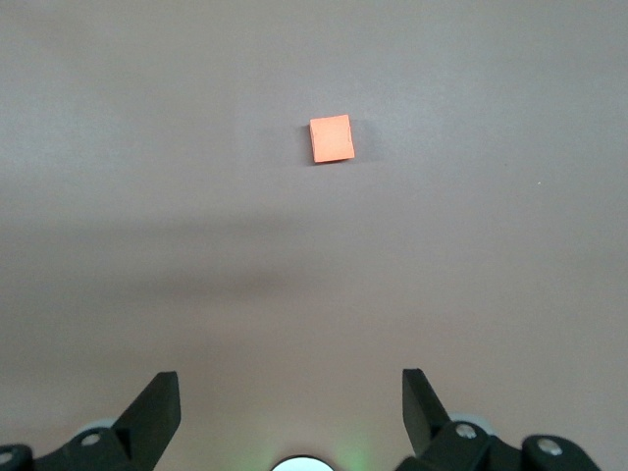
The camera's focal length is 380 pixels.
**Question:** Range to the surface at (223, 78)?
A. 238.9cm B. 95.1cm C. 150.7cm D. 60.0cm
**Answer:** D. 60.0cm

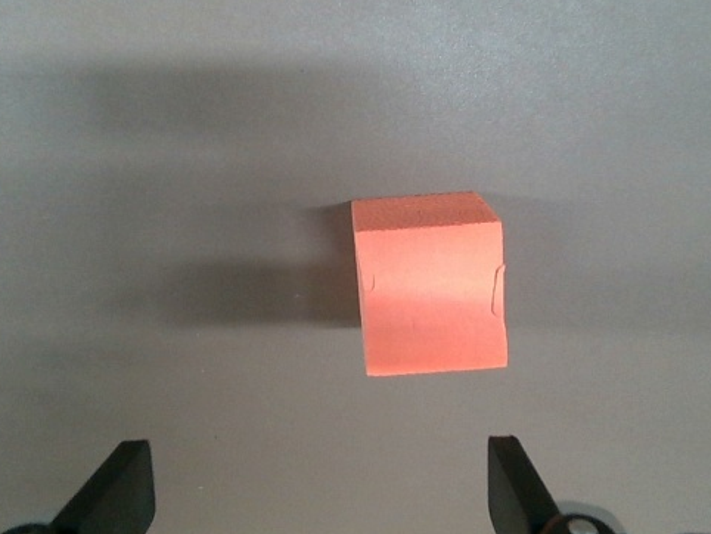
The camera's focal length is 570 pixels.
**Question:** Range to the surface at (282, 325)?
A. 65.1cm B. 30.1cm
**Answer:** B. 30.1cm

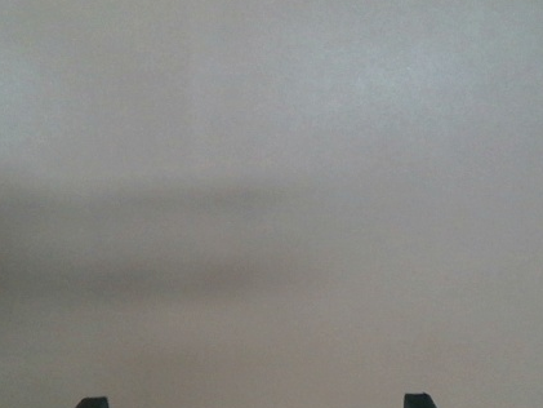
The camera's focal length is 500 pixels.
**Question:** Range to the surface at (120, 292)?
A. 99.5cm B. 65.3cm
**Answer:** B. 65.3cm

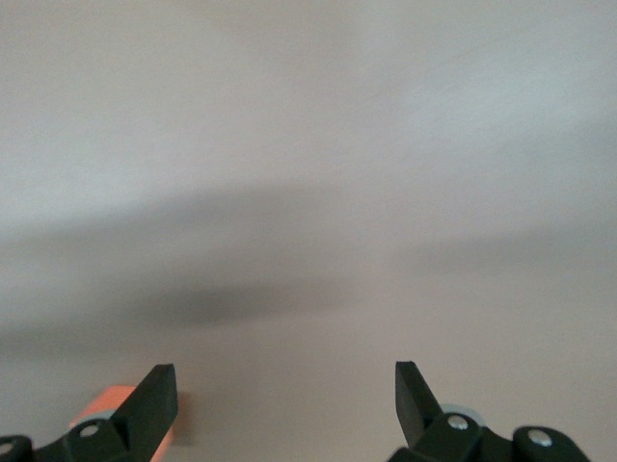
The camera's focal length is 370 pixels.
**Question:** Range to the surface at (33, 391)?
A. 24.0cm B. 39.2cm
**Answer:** B. 39.2cm

